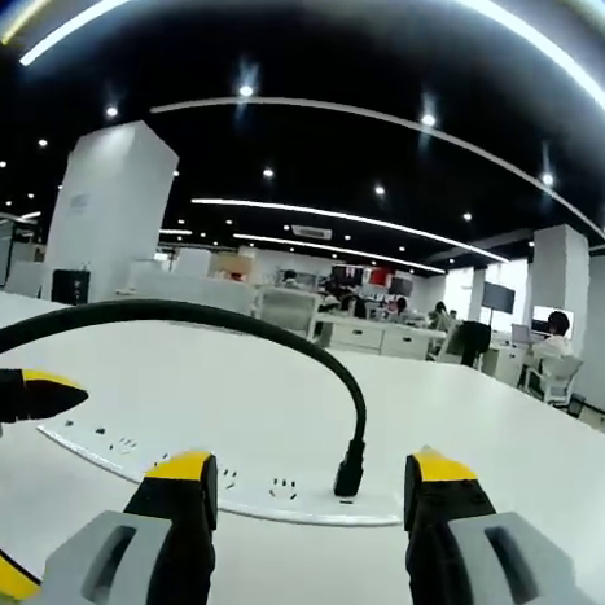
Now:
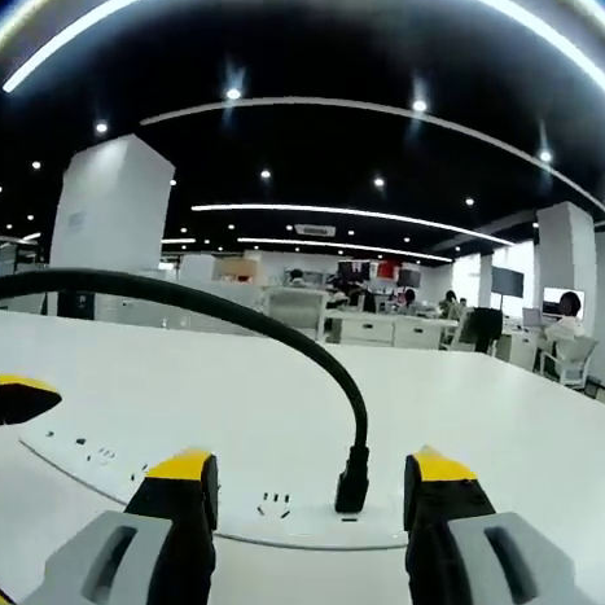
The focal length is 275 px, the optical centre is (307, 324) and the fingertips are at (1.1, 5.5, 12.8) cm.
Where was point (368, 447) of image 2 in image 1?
[364, 442]
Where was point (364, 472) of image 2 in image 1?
[360, 462]
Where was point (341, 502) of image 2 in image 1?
[340, 487]
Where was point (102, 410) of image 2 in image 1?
[118, 401]
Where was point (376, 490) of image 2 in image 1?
[372, 479]
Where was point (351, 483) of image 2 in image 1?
[349, 471]
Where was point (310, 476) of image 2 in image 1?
[310, 464]
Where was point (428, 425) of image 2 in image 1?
[416, 431]
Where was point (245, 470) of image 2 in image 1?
[255, 459]
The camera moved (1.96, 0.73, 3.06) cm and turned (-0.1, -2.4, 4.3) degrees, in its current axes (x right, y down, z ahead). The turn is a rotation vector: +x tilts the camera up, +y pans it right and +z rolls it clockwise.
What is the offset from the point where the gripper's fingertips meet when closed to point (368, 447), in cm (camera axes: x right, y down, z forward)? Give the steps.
In image 1: (364, 442)
Lens distortion: too large to triangulate
Depth by eye ≈ 13.9 cm
Right of the camera ≈ 3.4 cm
Down from the camera ≈ 6.8 cm
From the fingertips = (right, down, depth) - fingertips = (3.4, 6.8, 13.9) - (1.1, 5.5, 12.8) = (2.3, 1.3, 1.1) cm
Would the fingertips close on that exact spot? maybe
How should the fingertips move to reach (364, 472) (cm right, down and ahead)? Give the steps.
In image 1: (360, 462)
Lens distortion: too large to triangulate
Depth by eye ≈ 13.6 cm
Right of the camera ≈ 3.2 cm
Down from the camera ≈ 8.3 cm
From the fingertips = (right, down, depth) - fingertips = (3.2, 8.3, 13.6) - (1.1, 5.5, 12.8) = (2.1, 2.8, 0.8) cm
Would the fingertips close on that exact spot? no
